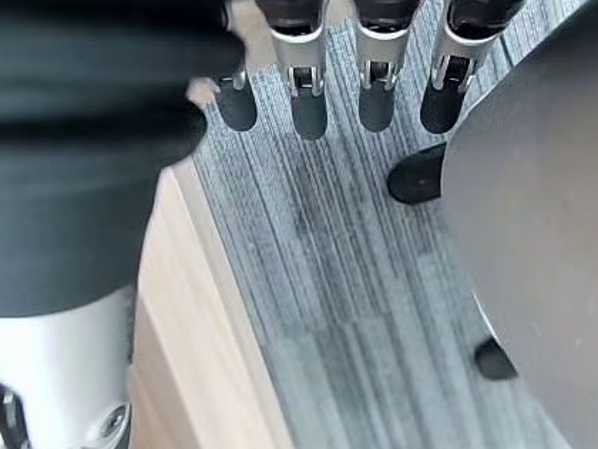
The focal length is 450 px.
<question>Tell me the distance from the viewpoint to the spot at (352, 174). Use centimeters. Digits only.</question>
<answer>59.0</answer>
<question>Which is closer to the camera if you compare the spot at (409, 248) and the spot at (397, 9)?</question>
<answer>spot at (397, 9)</answer>
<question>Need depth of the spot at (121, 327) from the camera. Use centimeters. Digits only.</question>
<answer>8.1</answer>
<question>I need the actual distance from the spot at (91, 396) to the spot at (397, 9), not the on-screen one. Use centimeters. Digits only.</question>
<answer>10.3</answer>
